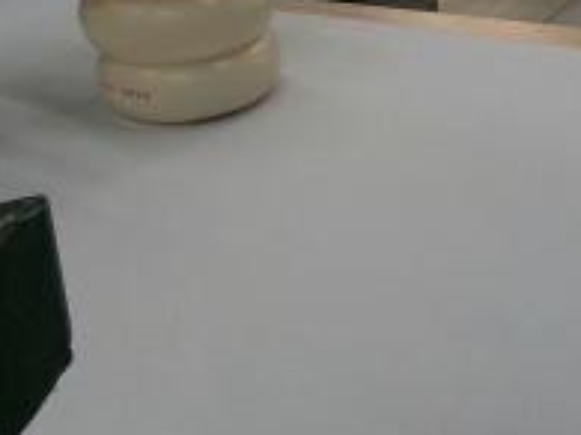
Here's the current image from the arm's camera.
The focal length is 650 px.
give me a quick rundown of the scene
A mostly empty pale grey surface with a wood-coloured edge fills the view. A rounded cream object with stacked bulges and small reddish marks stands near the top, cut off by the frame. A dark green angular shape pokes in from the left edge.

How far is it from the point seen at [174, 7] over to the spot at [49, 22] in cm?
27.7 centimeters.

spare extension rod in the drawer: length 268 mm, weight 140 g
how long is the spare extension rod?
268 mm

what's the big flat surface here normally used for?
setting things down or working on

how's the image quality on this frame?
It's soft and low-resolution, with little fine detail.

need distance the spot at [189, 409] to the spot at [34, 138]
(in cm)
22.3 centimeters.

